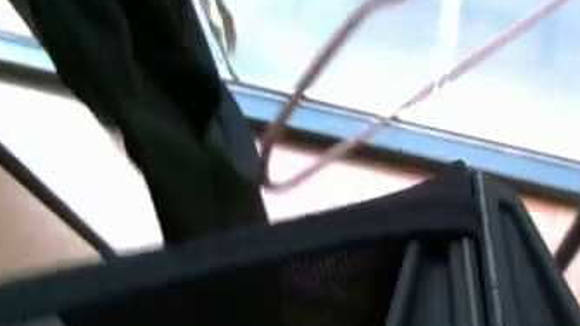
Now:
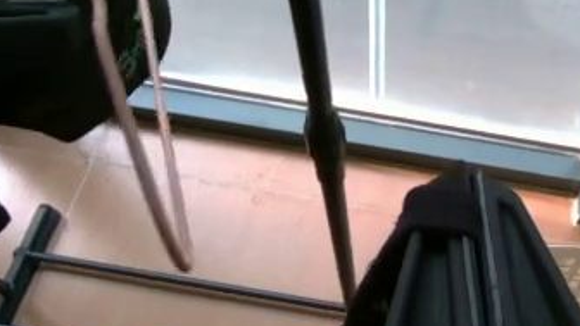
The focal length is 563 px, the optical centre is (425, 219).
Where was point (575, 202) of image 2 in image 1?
out of view
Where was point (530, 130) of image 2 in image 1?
out of view
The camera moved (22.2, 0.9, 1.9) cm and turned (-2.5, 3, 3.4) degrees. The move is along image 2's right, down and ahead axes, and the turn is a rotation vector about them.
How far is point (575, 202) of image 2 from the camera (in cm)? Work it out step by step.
In image 1: out of view, so can't triangulate
Depth ≈ 137.5 cm
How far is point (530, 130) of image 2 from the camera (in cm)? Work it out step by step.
In image 1: out of view, so can't triangulate
Depth ≈ 144.7 cm
